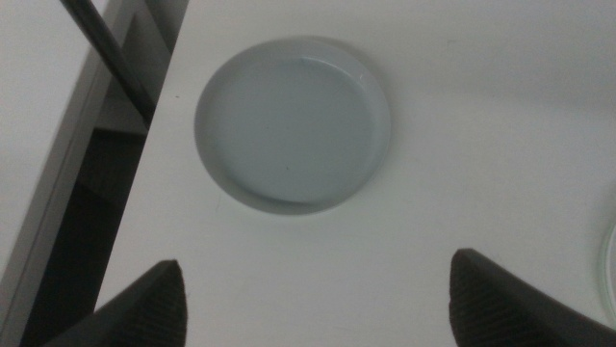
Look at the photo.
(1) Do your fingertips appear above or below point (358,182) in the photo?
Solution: Below
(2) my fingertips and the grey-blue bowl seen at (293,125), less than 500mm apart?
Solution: Yes
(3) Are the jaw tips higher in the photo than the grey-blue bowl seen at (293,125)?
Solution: No
